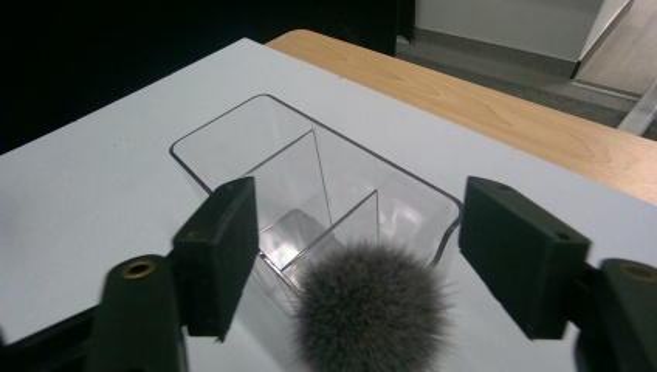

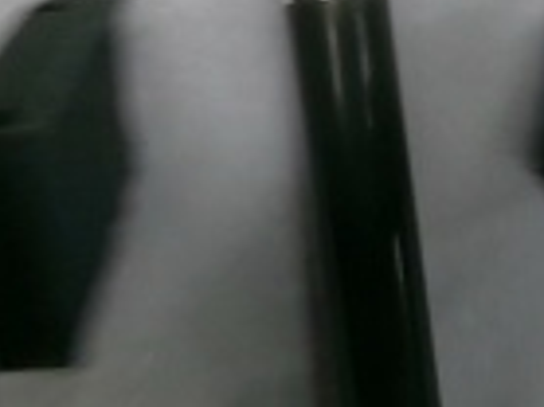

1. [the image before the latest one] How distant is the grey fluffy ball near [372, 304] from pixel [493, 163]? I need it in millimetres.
Around 246mm.
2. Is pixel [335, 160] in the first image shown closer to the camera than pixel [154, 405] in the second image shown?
Nope.
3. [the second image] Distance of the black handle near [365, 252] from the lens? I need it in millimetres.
Around 95mm.
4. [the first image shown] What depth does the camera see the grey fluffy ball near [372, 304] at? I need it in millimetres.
Around 57mm.
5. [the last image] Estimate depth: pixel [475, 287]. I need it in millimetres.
Around 107mm.
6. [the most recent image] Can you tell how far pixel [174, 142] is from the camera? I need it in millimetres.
Around 104mm.
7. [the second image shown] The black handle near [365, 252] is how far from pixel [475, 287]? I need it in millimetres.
Around 21mm.
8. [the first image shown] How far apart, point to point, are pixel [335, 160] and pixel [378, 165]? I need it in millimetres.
Around 32mm.
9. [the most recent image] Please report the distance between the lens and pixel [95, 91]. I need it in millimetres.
Around 83mm.
